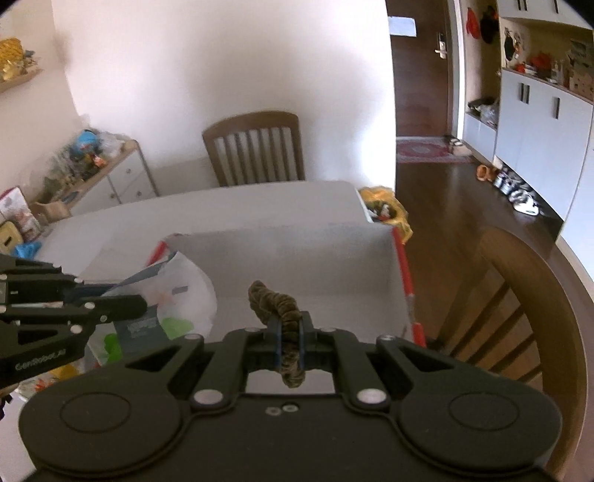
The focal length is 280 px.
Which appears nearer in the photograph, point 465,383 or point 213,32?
point 465,383

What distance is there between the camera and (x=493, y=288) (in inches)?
43.47

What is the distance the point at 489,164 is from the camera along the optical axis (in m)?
1.945

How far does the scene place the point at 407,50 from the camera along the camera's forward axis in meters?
1.982

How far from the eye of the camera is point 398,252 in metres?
0.254

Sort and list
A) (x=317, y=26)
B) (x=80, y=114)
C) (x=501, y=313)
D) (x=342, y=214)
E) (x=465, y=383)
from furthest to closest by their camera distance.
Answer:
(x=80, y=114)
(x=501, y=313)
(x=317, y=26)
(x=342, y=214)
(x=465, y=383)

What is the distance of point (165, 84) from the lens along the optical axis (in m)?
1.037

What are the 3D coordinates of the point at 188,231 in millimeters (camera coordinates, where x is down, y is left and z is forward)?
(-47, 210, 536)

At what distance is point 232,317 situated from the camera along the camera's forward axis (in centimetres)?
35.7

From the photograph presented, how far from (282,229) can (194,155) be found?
3.961 feet

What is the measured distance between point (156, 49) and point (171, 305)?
52.37 inches

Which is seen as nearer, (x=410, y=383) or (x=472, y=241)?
(x=410, y=383)

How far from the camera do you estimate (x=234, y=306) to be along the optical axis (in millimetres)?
371

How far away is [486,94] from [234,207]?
2.974 metres

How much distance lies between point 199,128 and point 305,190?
3.003 feet

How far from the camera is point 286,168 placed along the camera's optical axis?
127.1cm

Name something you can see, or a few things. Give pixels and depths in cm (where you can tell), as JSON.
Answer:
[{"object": "yellow bag", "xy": [386, 208], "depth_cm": 129.0}, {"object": "brown fabric hair tie", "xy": [277, 300]}]

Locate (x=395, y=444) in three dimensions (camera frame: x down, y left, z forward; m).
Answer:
(0.036, -0.020, 0.041)
